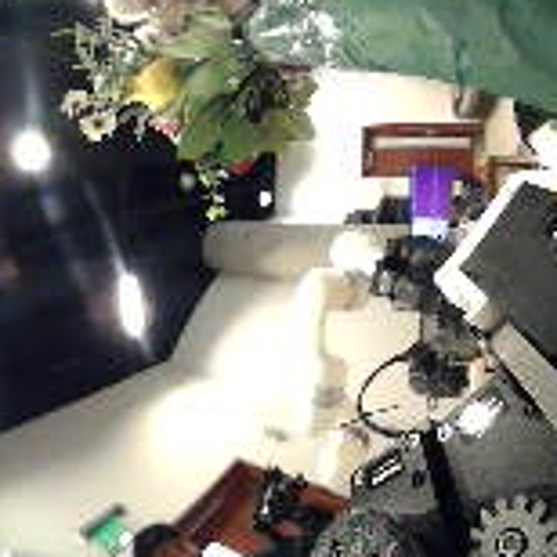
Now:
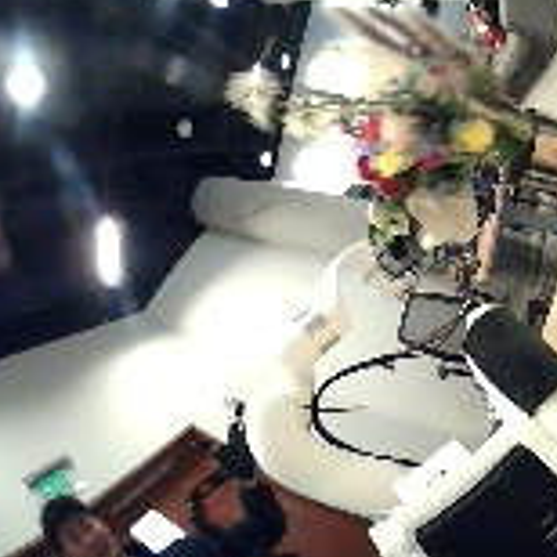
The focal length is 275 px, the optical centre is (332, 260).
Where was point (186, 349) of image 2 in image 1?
[216, 388]
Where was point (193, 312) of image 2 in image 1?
[218, 354]
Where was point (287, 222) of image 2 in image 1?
[294, 256]
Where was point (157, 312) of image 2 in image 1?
[182, 359]
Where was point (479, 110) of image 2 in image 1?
moved
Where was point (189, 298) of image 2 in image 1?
[212, 341]
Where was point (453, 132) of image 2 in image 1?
moved
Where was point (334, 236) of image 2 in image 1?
hidden
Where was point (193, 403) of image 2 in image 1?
[234, 438]
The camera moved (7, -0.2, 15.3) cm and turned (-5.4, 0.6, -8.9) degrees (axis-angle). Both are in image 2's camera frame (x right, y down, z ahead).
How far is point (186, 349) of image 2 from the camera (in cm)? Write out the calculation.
In image 1: (216, 388)
Lens distortion: too large to triangulate
Estimated depth: about 227.3 cm
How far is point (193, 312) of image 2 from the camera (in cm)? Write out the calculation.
In image 1: (218, 354)
Lens distortion: too large to triangulate
Estimated depth: about 252.3 cm
